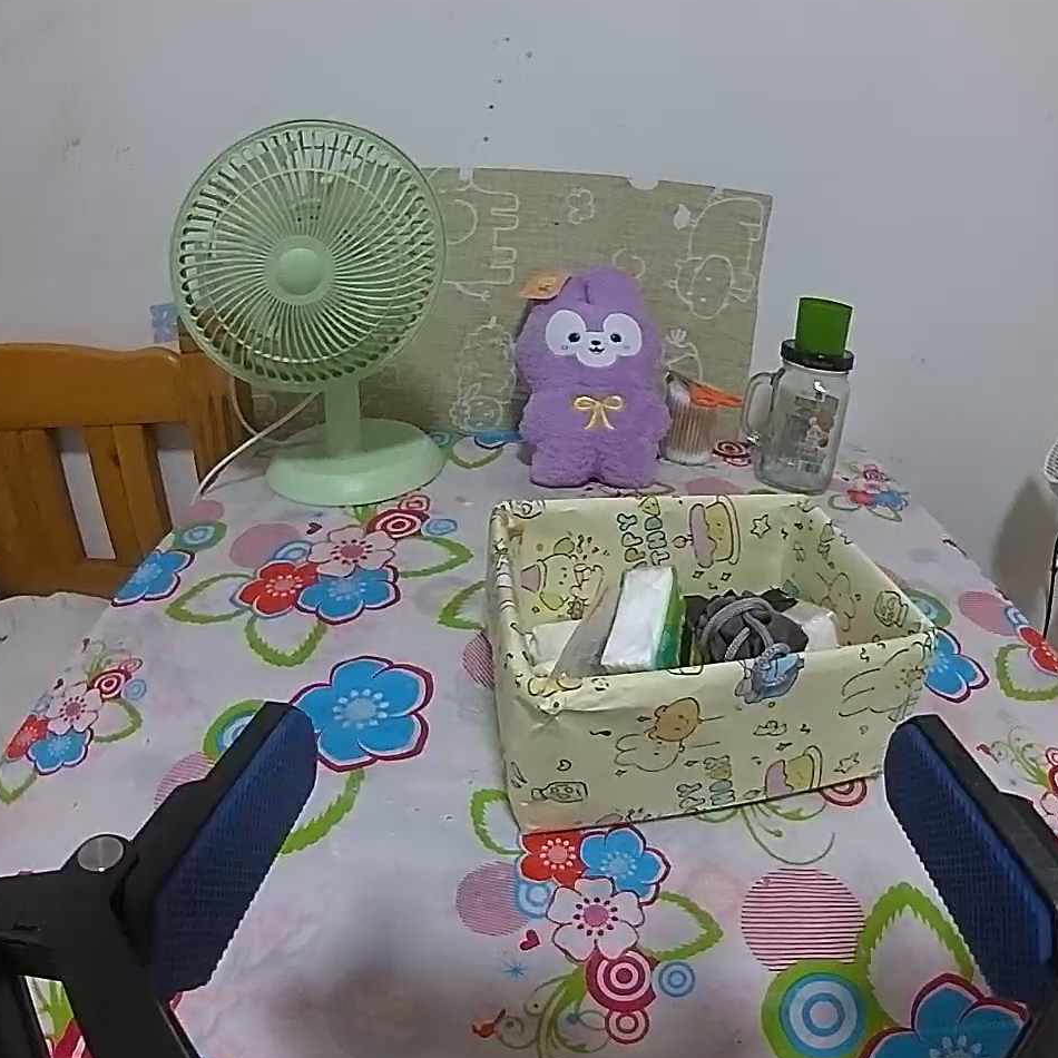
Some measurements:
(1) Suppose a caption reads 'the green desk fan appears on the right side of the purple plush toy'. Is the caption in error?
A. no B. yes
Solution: B
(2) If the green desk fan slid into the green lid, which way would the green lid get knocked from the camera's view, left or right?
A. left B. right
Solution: B
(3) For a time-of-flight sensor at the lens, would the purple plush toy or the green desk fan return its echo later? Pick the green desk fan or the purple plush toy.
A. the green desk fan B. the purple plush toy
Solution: B
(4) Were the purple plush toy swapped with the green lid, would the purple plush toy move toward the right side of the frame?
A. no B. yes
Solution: B
